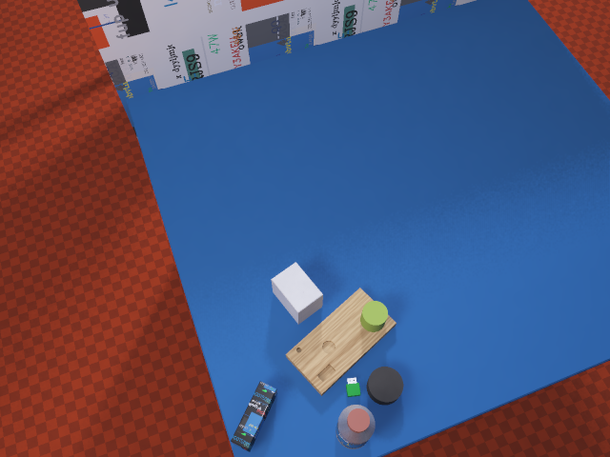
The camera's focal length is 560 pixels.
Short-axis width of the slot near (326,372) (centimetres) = 1.4 centimeters
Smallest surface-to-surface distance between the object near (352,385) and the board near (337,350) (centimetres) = 0.8 centimeters
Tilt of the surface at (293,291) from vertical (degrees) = 90°
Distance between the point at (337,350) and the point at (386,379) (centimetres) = 8.7 centimeters
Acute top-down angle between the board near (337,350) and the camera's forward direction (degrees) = 47°
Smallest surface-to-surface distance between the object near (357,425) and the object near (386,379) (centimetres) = 3.0 centimeters
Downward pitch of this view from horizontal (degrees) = 62°
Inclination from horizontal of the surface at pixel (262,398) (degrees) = 0°
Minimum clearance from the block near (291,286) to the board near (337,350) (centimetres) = 2.2 centimeters
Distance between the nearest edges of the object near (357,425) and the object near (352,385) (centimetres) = 2.4 centimeters
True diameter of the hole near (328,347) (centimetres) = 2.1 centimeters
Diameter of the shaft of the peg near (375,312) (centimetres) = 4.0 centimeters
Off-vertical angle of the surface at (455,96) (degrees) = 90°
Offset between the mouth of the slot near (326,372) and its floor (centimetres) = 0.7 centimeters
